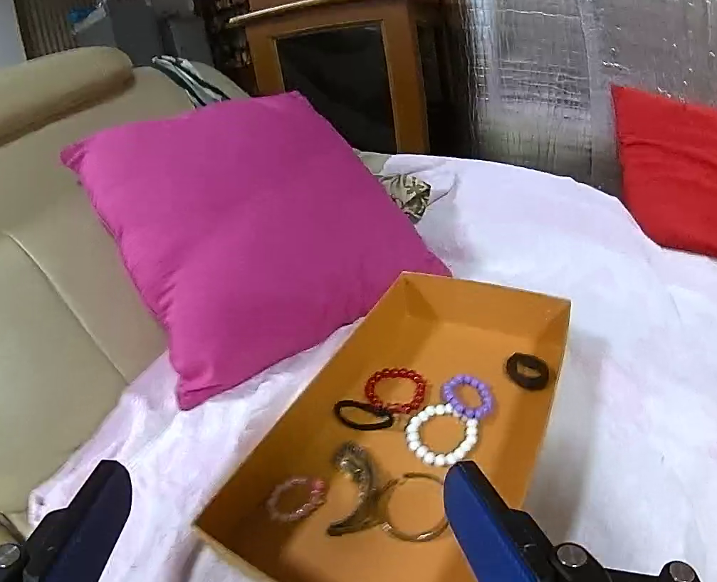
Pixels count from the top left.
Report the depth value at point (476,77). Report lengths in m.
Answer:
The depth is 1.018 m.
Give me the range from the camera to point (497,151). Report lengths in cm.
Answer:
It's about 110.9 cm away.
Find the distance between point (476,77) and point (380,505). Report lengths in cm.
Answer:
Around 105.7 cm.
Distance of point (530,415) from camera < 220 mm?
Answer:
No.
